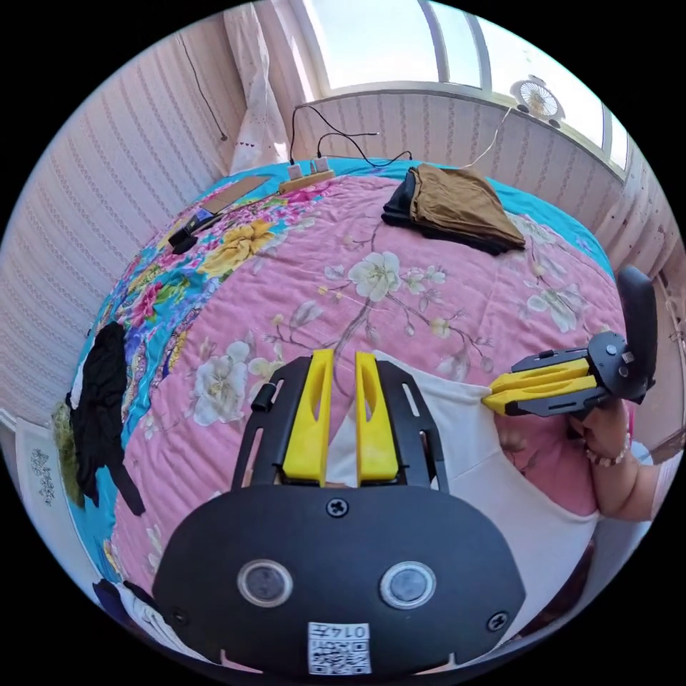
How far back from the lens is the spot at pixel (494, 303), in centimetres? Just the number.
24.2
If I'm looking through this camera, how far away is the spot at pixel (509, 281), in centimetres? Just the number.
25.6
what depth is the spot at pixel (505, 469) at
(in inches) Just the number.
6.0
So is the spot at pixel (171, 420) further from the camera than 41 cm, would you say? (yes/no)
no
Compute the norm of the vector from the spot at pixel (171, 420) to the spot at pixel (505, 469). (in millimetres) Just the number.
460
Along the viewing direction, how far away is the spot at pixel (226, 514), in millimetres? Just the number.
40
